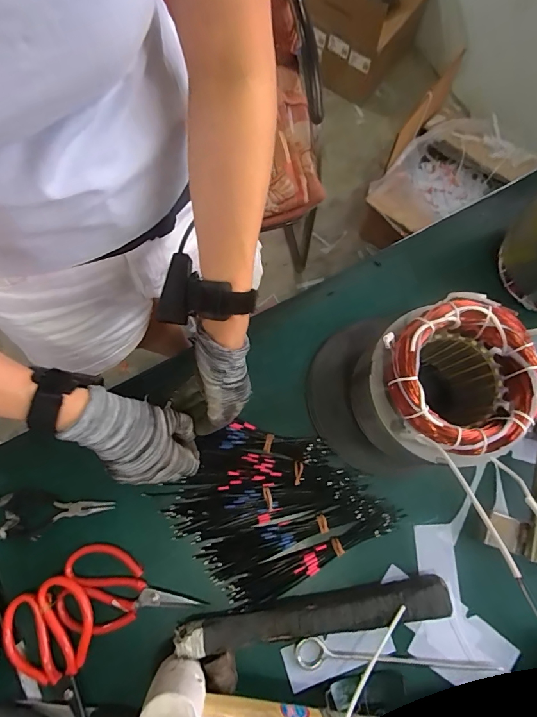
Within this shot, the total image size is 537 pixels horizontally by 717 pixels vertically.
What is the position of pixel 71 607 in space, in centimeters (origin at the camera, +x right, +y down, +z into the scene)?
(-21.2, 26.7, 42.6)

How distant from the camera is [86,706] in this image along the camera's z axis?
40.9 cm

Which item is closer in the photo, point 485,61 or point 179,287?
point 179,287

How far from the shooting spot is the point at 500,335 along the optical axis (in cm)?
35.7

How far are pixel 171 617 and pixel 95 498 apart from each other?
0.15 metres

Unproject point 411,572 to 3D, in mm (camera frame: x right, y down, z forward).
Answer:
(167, 249, 462)

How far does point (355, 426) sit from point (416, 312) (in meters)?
0.16

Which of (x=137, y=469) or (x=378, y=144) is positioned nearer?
(x=137, y=469)

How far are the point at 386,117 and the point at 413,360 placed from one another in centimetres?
145.9

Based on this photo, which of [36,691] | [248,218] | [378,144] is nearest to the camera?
[248,218]

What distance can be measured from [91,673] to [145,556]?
0.12m

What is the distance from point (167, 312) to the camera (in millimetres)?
404

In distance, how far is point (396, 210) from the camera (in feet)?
3.31

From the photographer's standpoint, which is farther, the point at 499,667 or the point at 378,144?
the point at 378,144

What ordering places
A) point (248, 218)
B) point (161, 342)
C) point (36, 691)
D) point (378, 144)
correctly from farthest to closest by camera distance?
point (378, 144) → point (161, 342) → point (36, 691) → point (248, 218)

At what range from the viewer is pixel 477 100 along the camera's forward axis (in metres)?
1.40

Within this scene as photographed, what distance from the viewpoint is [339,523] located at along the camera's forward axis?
0.46 m

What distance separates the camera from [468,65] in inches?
53.15

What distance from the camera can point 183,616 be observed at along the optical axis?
436 mm

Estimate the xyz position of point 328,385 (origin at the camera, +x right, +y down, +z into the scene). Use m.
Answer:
(0.075, 0.033, 0.495)

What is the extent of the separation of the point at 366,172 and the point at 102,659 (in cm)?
147.6

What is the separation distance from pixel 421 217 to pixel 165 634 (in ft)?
3.33

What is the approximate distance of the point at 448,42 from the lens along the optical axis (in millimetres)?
1313
